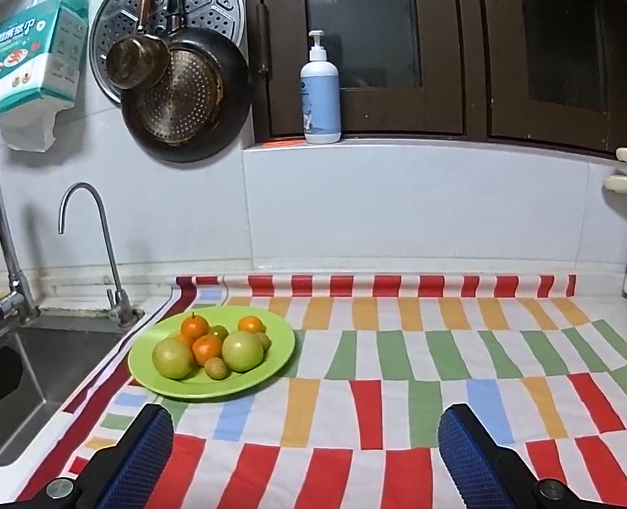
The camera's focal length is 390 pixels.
### Figure out the depth difference between the green plate at [275, 364] and the closer spot at pixel [597, 483]
Tell me briefly.
By about 0.204 m.

### Work out how far the spot at pixel [613, 357] is from the green plate at [275, 364]. Answer in a sentence.
My estimate is 0.462 m.

### From the camera, how far is the spot at pixel [613, 357]? Tell me briefly.
Looks like 0.411 m.

### What is the depth value of the spot at pixel [479, 35]? Tell me briefly.
Looks like 0.564 m.

### Distance of the spot at pixel [113, 104] from the lens? Answer in a sentence.
I'd say 0.599 m.

